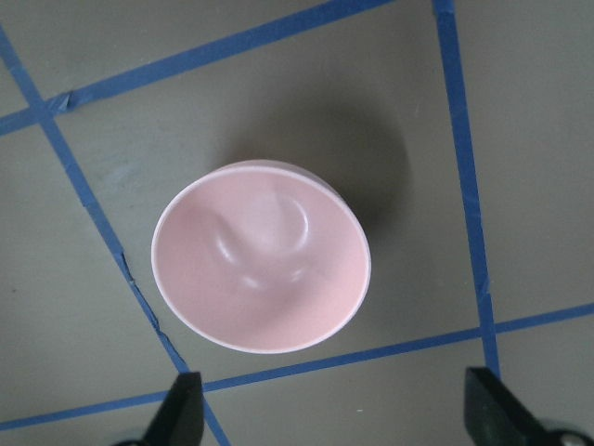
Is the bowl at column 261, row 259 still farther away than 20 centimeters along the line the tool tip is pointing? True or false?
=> False
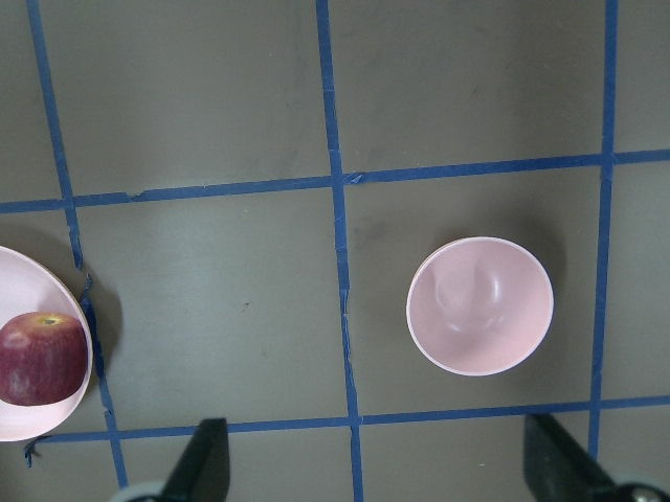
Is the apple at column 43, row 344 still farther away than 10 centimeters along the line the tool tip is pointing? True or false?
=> True
